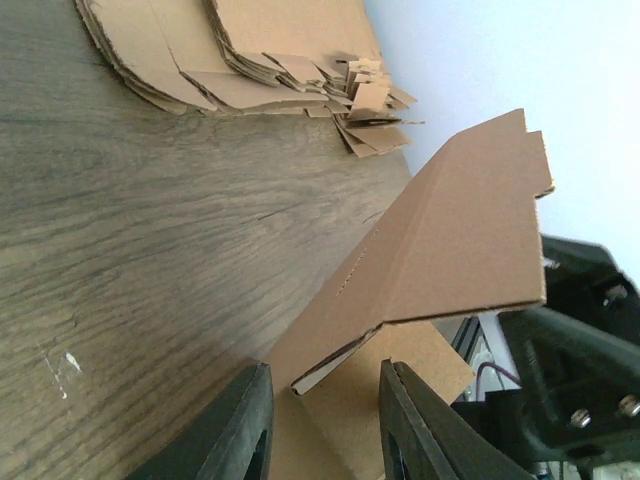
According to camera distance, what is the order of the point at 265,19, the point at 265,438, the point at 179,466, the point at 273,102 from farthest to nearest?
the point at 265,19
the point at 273,102
the point at 265,438
the point at 179,466

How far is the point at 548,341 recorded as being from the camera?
0.548 feet

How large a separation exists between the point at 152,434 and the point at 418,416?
0.741ft

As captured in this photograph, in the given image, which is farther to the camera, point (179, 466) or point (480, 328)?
point (480, 328)

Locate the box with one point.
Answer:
(450,240)

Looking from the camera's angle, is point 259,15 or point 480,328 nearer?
point 259,15

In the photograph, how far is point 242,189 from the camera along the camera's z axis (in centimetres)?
35.9

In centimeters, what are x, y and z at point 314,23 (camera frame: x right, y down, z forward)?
(-1.3, -29.0, 51.3)

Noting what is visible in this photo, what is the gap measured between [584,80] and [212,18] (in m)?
0.559

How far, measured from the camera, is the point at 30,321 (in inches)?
8.07

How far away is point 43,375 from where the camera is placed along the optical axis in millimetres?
203

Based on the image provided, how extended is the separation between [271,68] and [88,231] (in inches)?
9.20

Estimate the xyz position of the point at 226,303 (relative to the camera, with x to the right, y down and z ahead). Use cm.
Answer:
(-7.7, 4.7, 30.9)

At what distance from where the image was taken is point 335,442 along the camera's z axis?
94mm

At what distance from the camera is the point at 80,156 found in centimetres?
24.9

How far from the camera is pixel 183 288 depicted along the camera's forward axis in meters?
0.283

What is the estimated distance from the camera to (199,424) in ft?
0.211

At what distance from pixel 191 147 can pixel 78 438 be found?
21.9cm
